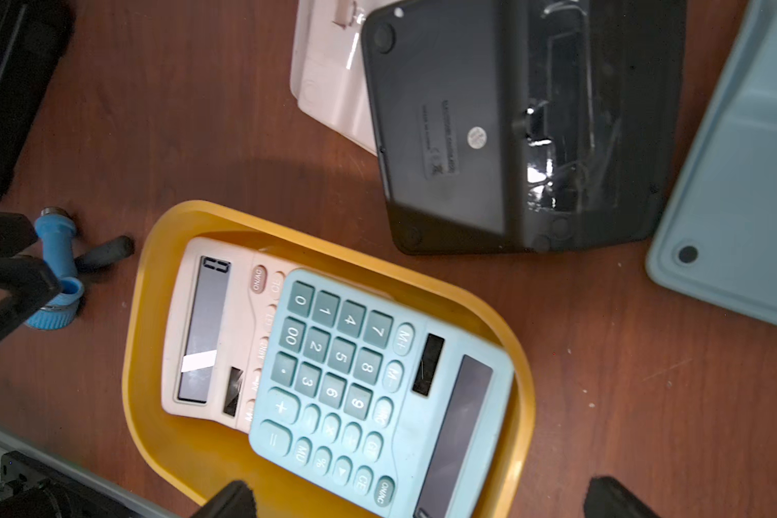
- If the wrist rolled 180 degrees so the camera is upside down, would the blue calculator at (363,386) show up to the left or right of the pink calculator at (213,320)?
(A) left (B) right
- A
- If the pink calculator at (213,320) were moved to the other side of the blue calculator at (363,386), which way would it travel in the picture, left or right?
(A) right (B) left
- A
